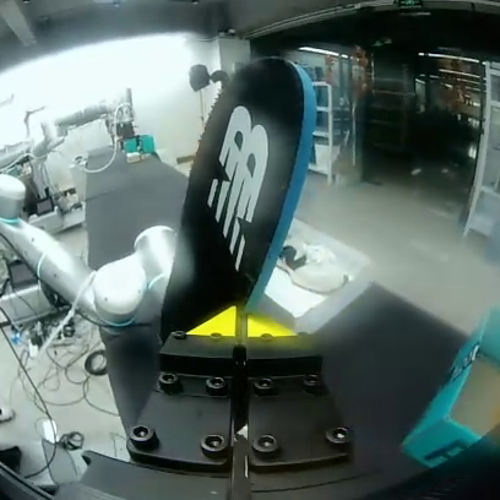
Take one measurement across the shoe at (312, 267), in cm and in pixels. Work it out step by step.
Real size: about 12.0 cm
Opposite edges: (306, 289), (320, 246)
Size in pixels = sqrt((320 - 306)^2 + (289 - 246)^2) = 45 px
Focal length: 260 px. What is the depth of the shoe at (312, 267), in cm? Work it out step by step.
Distance = focal length * real size / size in pixels = 260 * 12.0 / 45 = 69.3 cm
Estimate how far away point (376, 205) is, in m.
2.903
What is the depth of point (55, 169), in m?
3.386
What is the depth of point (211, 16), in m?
4.023
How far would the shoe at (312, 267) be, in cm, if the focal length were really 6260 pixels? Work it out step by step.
Distance = focal length * real size / size in pixels = 6260 * 12.0 / 45 = 1669.3 cm
